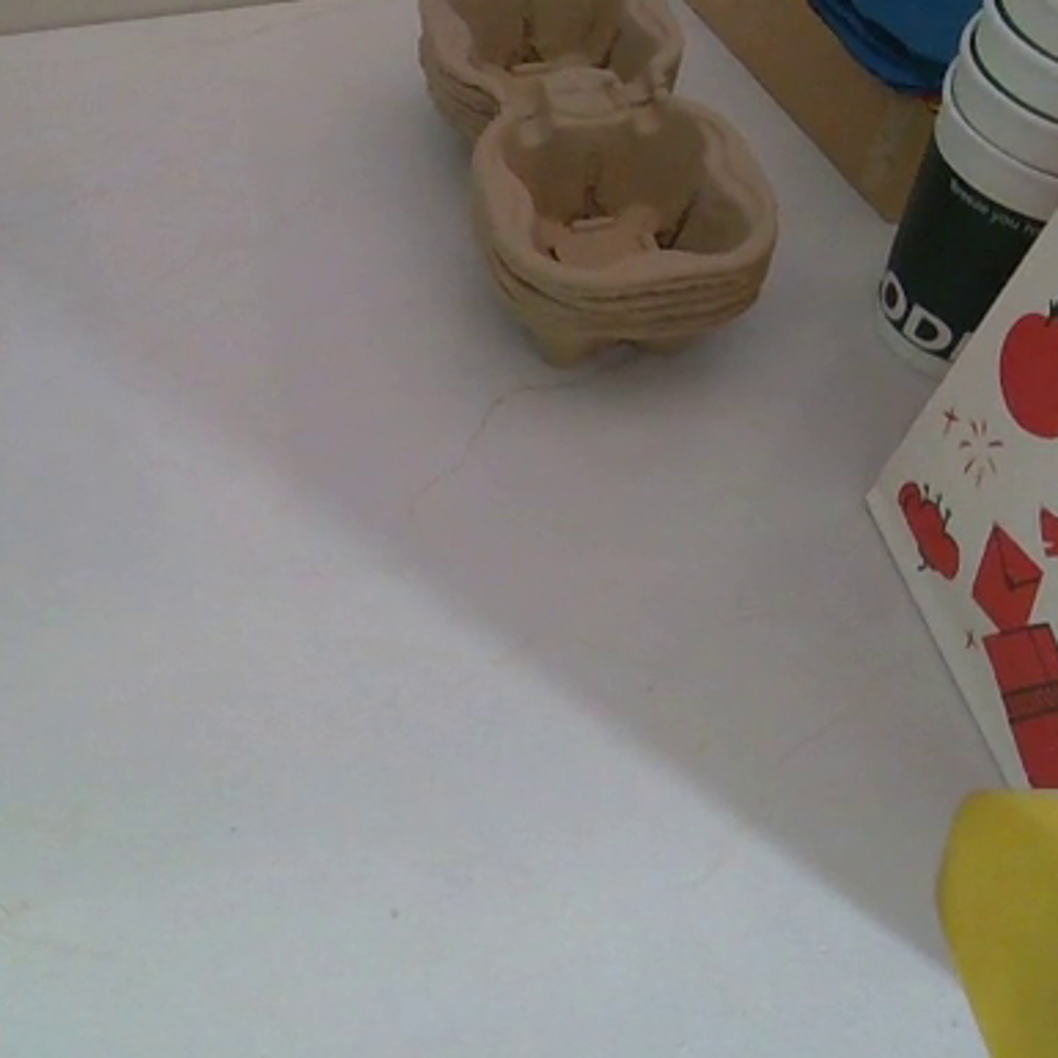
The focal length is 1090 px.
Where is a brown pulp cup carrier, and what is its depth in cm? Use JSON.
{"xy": [509, 20], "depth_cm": 49.3}
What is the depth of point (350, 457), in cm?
41.3
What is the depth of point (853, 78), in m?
0.477
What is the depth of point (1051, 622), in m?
0.303
